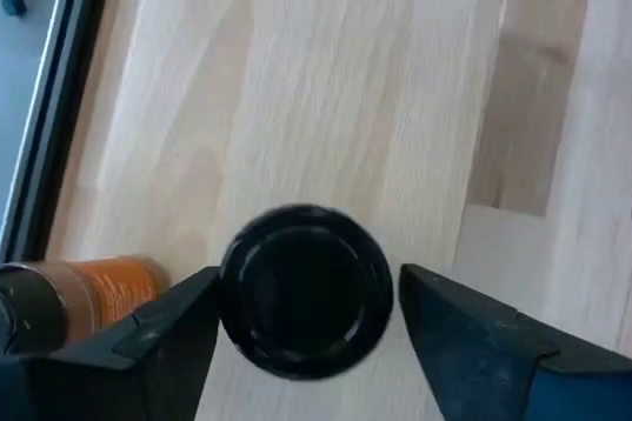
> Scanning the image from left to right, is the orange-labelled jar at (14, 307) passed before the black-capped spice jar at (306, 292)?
yes
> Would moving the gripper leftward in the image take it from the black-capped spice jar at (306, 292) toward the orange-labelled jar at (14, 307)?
yes
